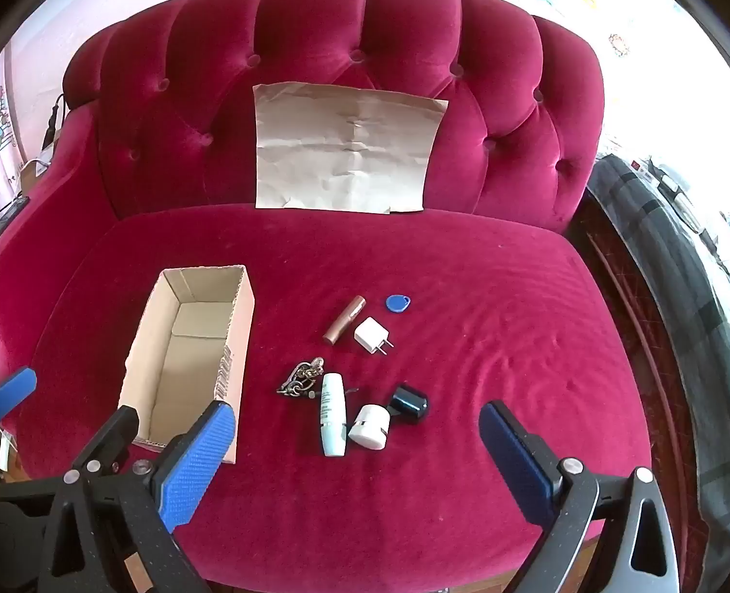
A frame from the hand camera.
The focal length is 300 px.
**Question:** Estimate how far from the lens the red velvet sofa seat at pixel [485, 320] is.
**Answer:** Roughly 0.396 m.

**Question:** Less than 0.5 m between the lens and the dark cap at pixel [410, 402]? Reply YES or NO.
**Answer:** YES.

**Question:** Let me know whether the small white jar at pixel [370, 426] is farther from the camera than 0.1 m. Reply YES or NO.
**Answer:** YES.

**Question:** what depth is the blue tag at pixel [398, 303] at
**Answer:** Roughly 0.394 m.

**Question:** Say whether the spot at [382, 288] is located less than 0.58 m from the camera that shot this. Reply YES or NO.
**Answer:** YES.

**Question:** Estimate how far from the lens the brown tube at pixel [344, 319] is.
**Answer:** Roughly 0.360 m.

